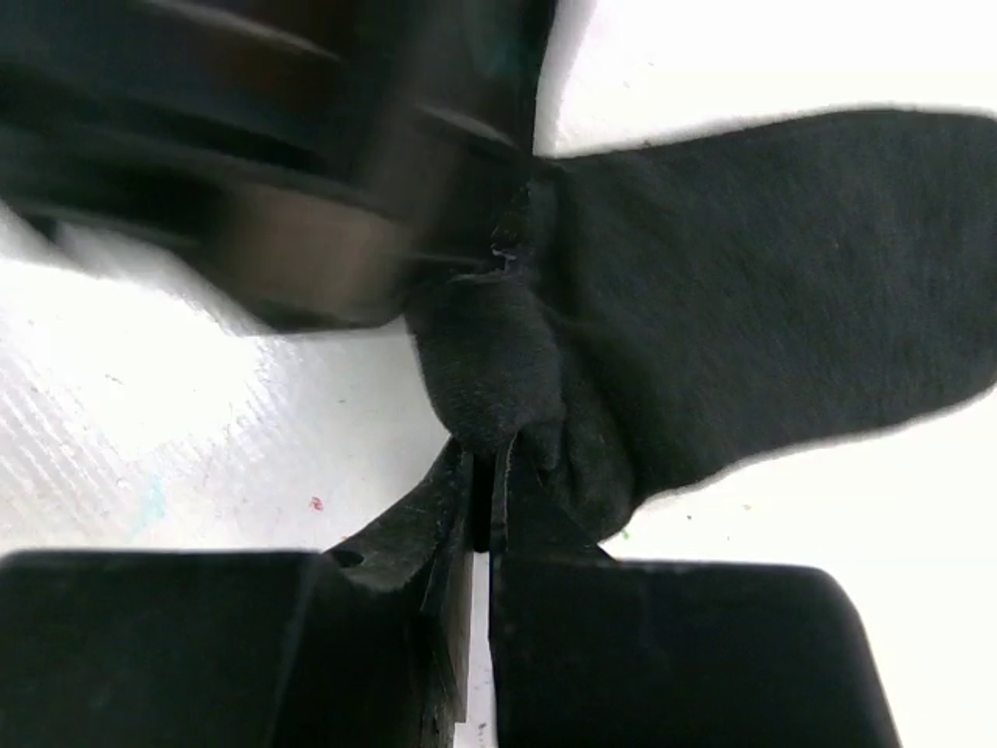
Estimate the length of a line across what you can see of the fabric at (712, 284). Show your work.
Actual size ~ 8.7 cm
Edges: (688, 141), (742, 458)
Size in the image = sqrt((742 - 688)**2 + (458 - 141)**2) = 322 px
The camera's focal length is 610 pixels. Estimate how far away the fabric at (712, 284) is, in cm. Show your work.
Depth = focal length * actual size / size in the image = 610 * 8.7 / 322 = 16.5 cm
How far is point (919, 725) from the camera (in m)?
0.183
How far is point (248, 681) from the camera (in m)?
0.030
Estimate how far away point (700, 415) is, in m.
0.162
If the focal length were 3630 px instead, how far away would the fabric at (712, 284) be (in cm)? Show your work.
Depth = focal length * actual size / size in the image = 3630 * 8.7 / 322 = 98.1 cm
